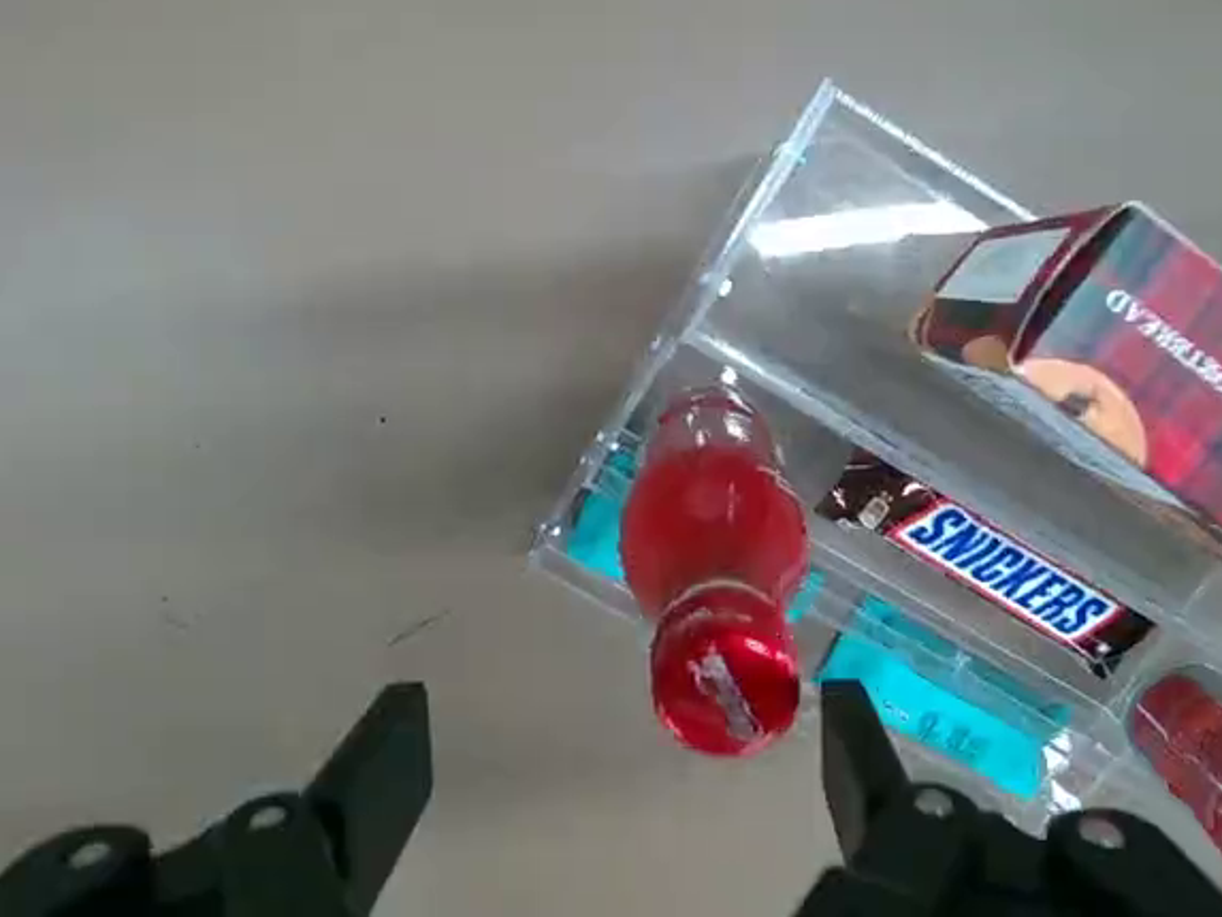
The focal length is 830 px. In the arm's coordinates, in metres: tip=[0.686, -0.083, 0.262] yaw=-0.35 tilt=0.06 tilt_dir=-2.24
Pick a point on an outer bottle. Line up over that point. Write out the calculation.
Outer bottle: pixel (713, 512)
Where the gripper would land: (643, 613)
Error right in the image ≈ 0.016 m
Error up in the image ≈ 0.022 m
Image right, in the arm's axes = (cos(yaw), sin(yaw)) = (cos(-0.35), sin(-0.35)) = (0.939, -0.343)
Image up, in the arm's axes = (-sin(yaw), cos(yaw)) = (0.343, 0.939)
Move = error right * image right + error up * image up = 0.016 * (0.939, -0.343) + 0.022 * (0.343, 0.939) = (0.023, 0.015) m
Goal = tip + move = (0.686, -0.083) + (0.023, 0.015) = (0.709, -0.068) m
Length of the move = sqrt(0.023^2 + 0.015^2) = 0.027 m
Lined up before the move (within 0.02 m)? 0.027 >= 0.02, so no
